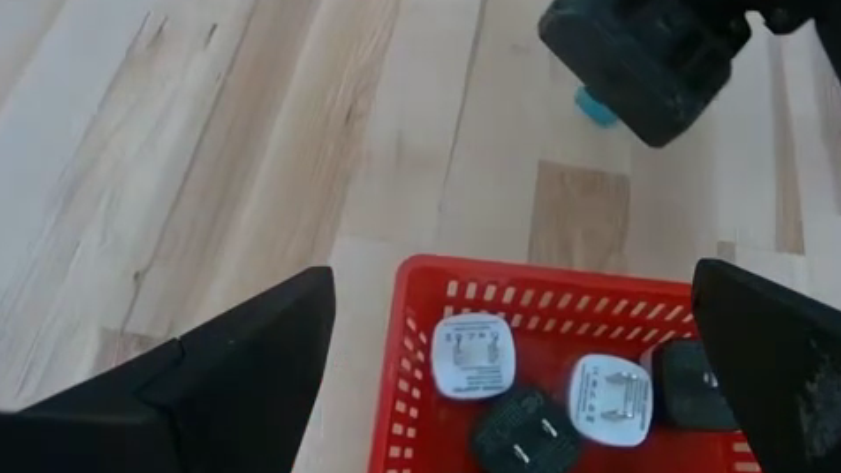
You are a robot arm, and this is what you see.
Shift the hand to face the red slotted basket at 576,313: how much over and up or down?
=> Approximately 3.1 cm right and 6.6 cm down.
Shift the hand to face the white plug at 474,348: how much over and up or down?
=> Approximately 0.8 cm left and 7.1 cm down.
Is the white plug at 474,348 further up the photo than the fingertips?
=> No.
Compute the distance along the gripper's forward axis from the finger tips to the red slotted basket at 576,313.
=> About 9.3 cm, forward only.
